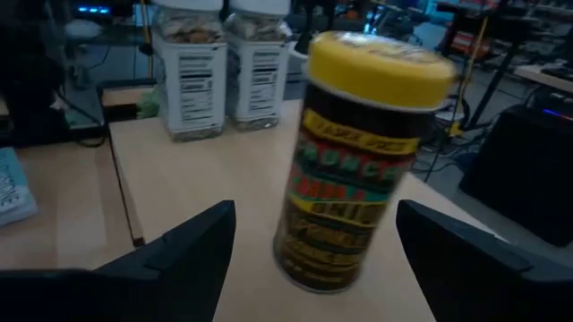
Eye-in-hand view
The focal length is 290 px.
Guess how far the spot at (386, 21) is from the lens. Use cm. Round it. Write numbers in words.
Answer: Three hundred ninety-one centimetres
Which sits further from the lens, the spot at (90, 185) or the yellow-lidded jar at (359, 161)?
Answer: The spot at (90, 185)
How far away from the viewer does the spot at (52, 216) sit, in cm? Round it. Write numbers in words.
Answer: Thirty-three centimetres
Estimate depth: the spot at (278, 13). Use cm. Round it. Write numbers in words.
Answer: Twenty-one centimetres
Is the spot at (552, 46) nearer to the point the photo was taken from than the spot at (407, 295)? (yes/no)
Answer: No
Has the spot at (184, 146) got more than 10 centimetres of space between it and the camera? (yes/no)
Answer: Yes
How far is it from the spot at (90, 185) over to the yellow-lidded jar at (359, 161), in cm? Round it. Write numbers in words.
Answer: Thirty-nine centimetres
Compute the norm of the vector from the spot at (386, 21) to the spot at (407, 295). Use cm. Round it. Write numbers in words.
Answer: Four hundred forty-four centimetres
